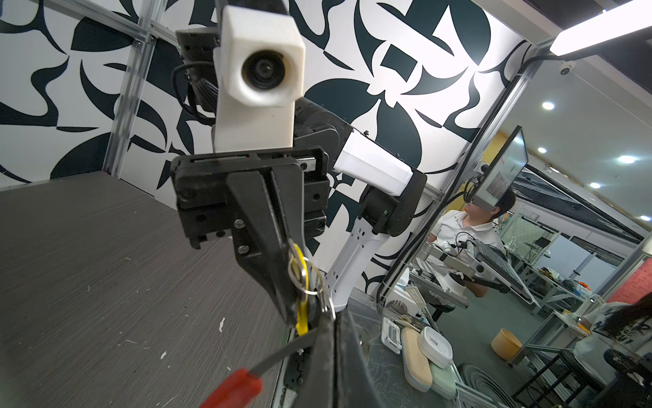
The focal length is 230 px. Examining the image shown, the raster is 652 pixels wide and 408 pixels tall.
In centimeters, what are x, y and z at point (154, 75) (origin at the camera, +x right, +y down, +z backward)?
(-56.4, -34.7, -70.8)

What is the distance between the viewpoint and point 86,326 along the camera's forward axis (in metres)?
0.379

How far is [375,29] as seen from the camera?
66.1 cm

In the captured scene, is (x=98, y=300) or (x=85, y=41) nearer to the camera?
(x=98, y=300)

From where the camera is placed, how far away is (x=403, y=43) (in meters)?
0.667

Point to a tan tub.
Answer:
(506, 344)

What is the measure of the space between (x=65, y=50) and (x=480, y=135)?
1101 millimetres

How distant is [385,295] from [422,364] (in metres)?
0.238

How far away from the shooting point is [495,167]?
0.579m

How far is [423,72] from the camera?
0.685 m

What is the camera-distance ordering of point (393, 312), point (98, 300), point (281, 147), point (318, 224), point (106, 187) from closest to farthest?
1. point (281, 147)
2. point (318, 224)
3. point (98, 300)
4. point (106, 187)
5. point (393, 312)

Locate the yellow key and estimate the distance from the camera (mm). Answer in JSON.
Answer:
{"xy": [301, 320], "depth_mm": 101}

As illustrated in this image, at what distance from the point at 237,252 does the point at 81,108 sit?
819 mm

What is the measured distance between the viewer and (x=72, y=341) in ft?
1.169

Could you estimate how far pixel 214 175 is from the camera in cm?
12.6

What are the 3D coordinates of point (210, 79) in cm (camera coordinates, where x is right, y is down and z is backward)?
(-9.3, -8.1, -17.0)

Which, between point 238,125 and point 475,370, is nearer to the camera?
point 238,125

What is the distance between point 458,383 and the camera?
25.64 inches

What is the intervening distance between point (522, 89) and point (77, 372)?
1.108 m
